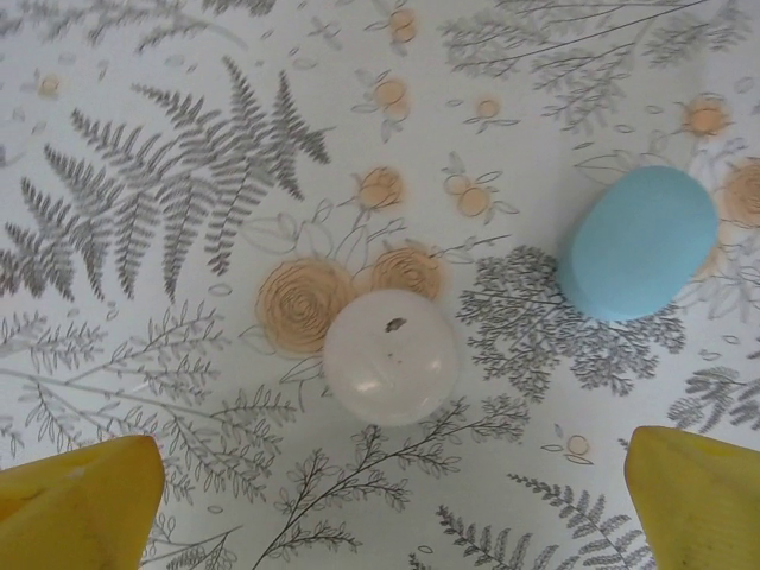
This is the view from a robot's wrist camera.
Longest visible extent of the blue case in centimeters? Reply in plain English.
It's about 6.1 cm long.
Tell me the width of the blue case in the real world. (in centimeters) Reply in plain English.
Approximately 4.1 cm.
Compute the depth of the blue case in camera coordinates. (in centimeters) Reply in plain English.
Around 15.8 cm.
